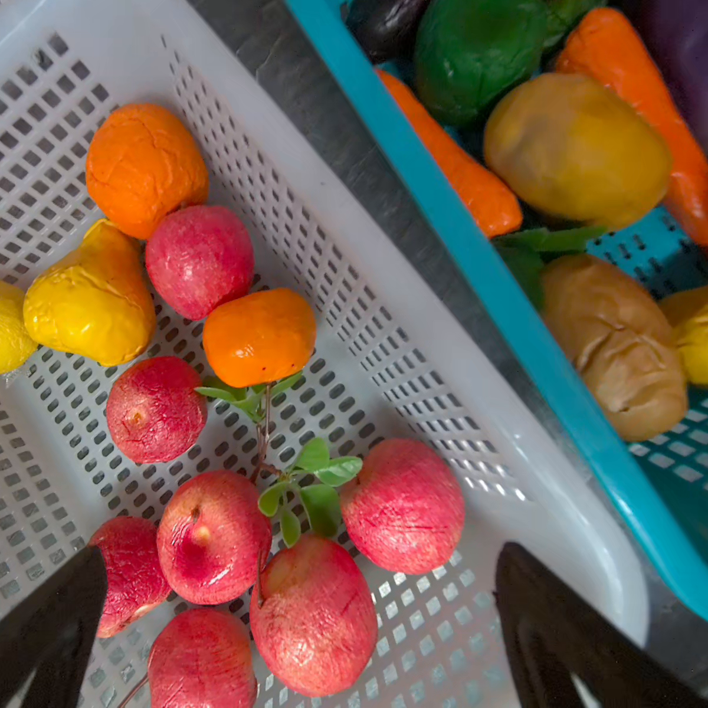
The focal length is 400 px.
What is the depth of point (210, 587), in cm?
19.4
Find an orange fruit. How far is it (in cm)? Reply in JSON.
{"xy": [146, 168], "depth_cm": 20.7}
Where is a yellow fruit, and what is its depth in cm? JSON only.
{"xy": [87, 308], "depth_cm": 20.7}
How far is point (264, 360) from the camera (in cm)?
19.4
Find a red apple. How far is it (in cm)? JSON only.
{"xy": [213, 539], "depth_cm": 19.8}
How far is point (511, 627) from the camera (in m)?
0.09
